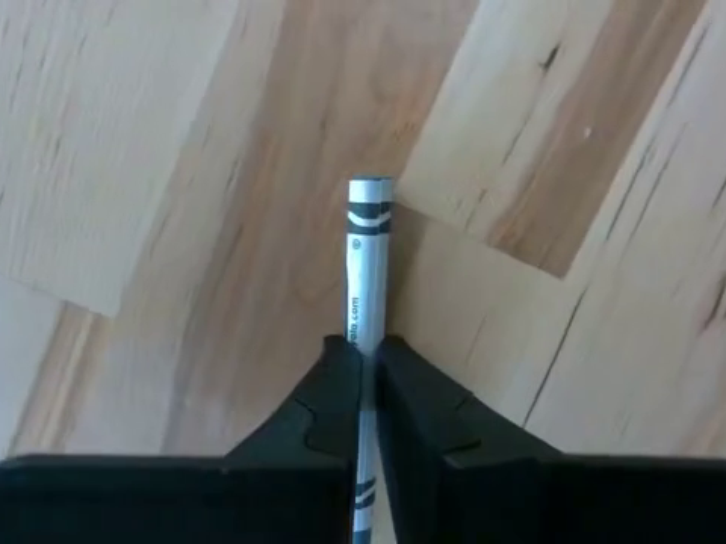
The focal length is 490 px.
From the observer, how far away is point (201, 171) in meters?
0.10

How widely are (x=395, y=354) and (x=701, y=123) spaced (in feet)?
0.28

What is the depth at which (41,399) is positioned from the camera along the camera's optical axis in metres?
0.10

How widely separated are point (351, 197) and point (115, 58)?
0.05 metres

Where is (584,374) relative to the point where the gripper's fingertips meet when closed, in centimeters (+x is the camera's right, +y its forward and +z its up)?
(5.1, 0.9, -0.4)

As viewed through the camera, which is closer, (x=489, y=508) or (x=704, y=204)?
(x=489, y=508)

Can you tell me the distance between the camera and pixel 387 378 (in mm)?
83

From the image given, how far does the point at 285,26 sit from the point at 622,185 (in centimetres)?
8.0

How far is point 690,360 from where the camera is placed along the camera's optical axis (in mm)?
122

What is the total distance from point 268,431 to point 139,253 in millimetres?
56

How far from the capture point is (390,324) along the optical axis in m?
0.11

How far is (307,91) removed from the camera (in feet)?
0.33

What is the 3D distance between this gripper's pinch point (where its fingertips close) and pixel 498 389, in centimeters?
3.2

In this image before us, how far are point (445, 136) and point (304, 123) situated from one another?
3.0 cm

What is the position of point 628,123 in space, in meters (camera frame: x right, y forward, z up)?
(0.057, 0.110, 0.032)

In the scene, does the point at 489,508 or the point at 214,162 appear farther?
the point at 214,162

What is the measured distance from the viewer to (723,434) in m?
0.13

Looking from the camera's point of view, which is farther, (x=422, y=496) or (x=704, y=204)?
(x=704, y=204)

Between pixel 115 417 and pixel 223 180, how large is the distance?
0.190ft

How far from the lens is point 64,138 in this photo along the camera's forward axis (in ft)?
0.31

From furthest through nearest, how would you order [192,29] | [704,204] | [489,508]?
1. [704,204]
2. [192,29]
3. [489,508]

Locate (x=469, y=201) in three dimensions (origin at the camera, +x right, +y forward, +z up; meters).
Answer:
(0.023, 0.108, 0.015)

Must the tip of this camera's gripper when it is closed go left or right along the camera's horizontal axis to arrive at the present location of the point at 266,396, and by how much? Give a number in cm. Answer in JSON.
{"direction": "left", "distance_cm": 2.3}

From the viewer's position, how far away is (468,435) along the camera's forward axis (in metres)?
0.06

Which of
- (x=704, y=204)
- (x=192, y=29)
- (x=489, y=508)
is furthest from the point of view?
(x=704, y=204)

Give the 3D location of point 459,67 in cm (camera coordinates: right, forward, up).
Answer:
(2.0, 10.3, 4.2)
